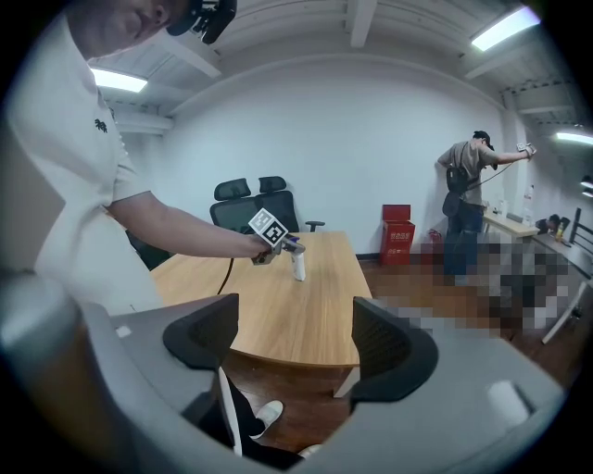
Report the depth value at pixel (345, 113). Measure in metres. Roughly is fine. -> about 1.1m
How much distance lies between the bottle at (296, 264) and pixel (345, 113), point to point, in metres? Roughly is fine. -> about 1.5m
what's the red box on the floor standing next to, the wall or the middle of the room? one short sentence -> the red box is standing next to the wall.
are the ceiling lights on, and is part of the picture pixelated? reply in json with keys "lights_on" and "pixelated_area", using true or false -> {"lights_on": true, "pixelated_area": true}
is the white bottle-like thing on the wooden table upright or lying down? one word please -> upright
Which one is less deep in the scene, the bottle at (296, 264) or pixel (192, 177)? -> the bottle at (296, 264)
